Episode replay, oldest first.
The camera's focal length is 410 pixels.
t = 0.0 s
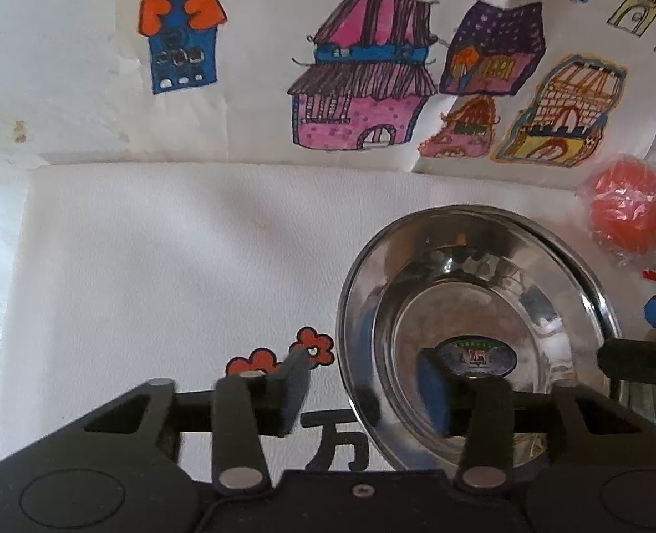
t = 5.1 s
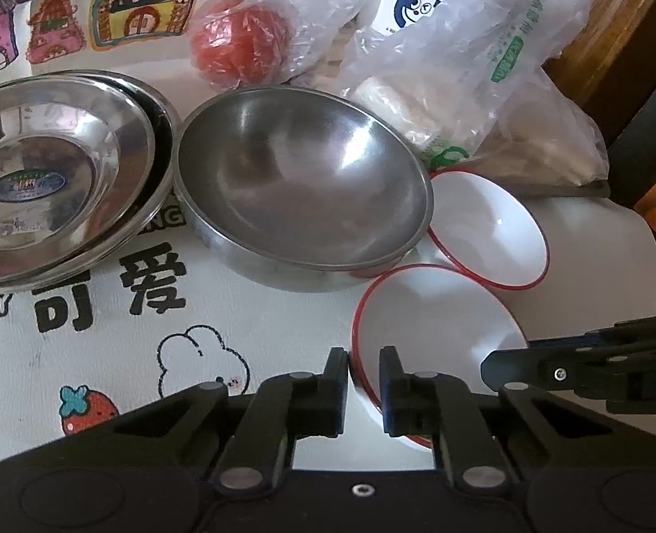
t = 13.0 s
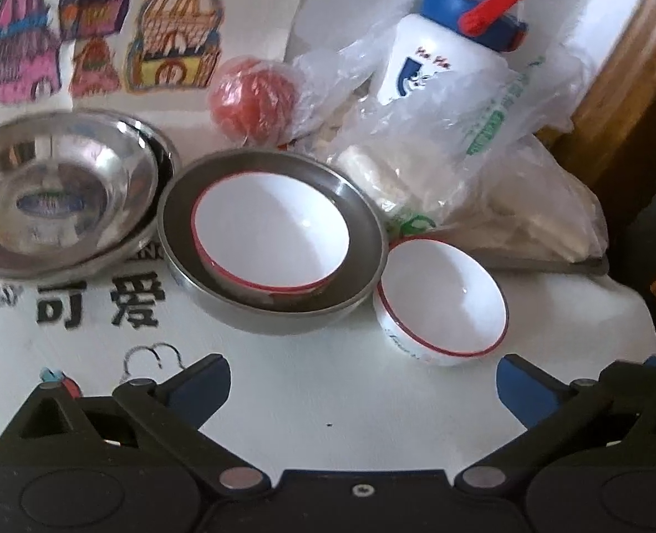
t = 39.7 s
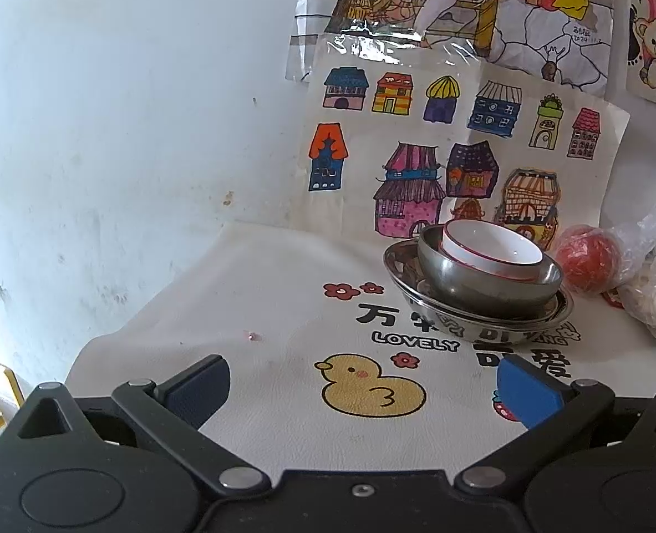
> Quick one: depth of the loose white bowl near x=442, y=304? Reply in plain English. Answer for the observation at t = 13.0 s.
26.1 cm.
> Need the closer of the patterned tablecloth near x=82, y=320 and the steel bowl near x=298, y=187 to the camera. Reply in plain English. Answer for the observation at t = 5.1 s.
It's the patterned tablecloth.
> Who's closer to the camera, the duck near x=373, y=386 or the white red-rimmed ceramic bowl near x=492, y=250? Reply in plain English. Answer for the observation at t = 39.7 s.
The closer one is the duck.
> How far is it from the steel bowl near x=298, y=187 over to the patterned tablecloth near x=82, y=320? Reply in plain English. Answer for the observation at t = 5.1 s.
I get 12.0 cm.
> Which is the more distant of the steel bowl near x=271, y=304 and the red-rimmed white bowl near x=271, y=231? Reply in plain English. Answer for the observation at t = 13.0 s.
The red-rimmed white bowl.
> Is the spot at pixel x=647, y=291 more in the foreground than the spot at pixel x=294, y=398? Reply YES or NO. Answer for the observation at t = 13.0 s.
NO
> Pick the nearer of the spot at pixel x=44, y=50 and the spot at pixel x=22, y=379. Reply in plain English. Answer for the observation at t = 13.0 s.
The spot at pixel x=22, y=379.
